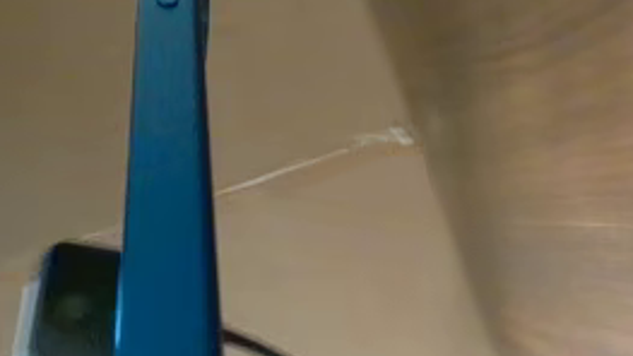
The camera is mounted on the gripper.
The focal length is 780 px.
deeper of the spot at (458, 8) and the spot at (350, 128): the spot at (350, 128)
camera depth of the spot at (167, 273): 7.6 cm
closer to camera (the spot at (484, 244) vs the spot at (542, 285)): the spot at (542, 285)
lens-to-spot at (403, 251) distance: 87.3 cm
viewer distance to the spot at (453, 316): 87.3 cm
distance the spot at (484, 244) to the spot at (350, 128): 19.7 cm
